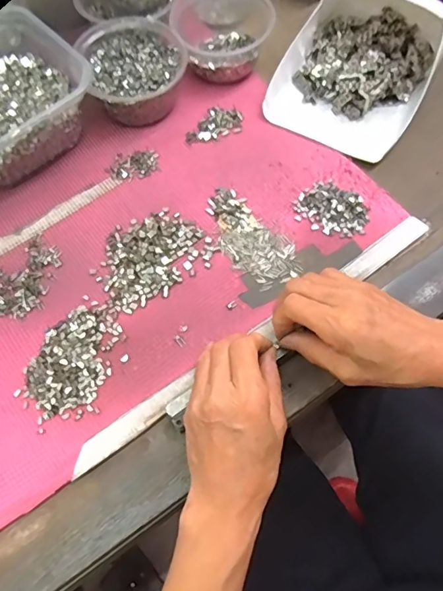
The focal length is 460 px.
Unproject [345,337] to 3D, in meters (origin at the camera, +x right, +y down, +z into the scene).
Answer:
(0.084, 0.028, 0.309)

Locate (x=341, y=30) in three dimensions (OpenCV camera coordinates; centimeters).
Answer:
(13.9, -30.7, 52.7)

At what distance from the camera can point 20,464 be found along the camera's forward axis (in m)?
0.361

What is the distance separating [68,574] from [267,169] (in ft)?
1.312

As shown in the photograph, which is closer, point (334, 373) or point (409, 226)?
point (334, 373)

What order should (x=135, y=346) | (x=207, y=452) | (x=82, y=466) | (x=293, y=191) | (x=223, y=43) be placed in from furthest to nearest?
(x=223, y=43) > (x=293, y=191) > (x=135, y=346) > (x=82, y=466) > (x=207, y=452)

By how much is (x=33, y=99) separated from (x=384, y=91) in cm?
37.2

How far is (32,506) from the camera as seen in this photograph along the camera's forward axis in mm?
350

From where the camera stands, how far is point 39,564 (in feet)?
1.119

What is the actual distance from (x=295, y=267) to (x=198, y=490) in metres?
0.214

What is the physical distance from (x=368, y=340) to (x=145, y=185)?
0.923 ft

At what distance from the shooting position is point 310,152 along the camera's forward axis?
485 millimetres

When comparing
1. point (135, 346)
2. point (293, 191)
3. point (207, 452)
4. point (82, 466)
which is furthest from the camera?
point (293, 191)

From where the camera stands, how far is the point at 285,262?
0.429 metres

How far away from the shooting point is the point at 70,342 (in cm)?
39.5

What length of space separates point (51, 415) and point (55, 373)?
0.111ft

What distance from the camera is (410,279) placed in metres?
0.422

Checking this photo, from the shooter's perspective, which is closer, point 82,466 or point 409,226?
point 82,466

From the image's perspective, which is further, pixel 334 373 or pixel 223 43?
pixel 223 43

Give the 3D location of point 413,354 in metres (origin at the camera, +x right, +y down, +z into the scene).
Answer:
(0.132, 0.040, 0.311)

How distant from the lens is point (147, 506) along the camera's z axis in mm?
354

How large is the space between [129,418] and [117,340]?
0.226 feet

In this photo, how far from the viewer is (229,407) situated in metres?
0.302
